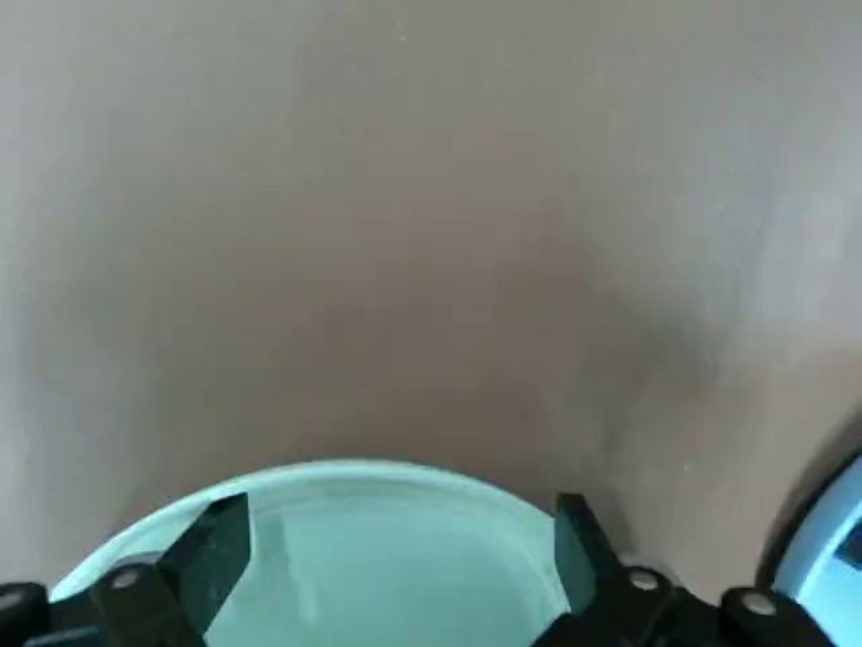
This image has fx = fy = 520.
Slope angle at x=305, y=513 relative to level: 3 deg
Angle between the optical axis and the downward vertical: 17 deg
